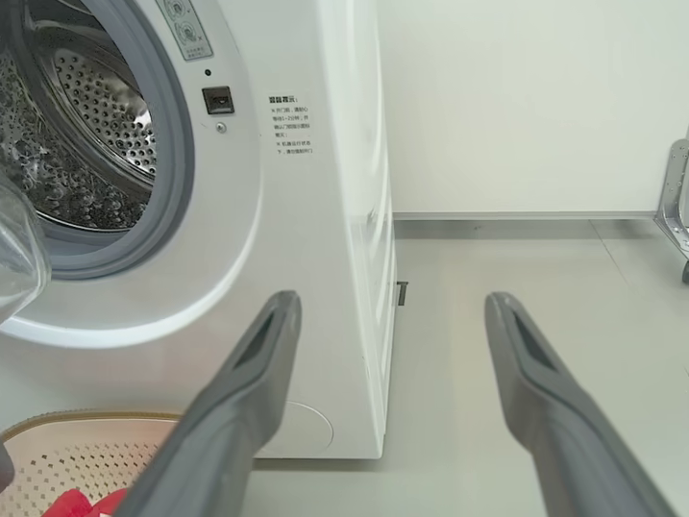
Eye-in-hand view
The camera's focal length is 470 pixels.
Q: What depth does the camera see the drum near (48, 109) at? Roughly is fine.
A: 74 cm.
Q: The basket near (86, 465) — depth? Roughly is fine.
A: 57 cm.
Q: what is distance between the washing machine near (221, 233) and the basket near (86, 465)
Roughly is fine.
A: 35 cm.
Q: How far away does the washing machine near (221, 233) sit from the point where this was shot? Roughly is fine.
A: 44 cm.
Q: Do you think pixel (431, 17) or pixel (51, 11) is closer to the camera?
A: Pixel (51, 11).
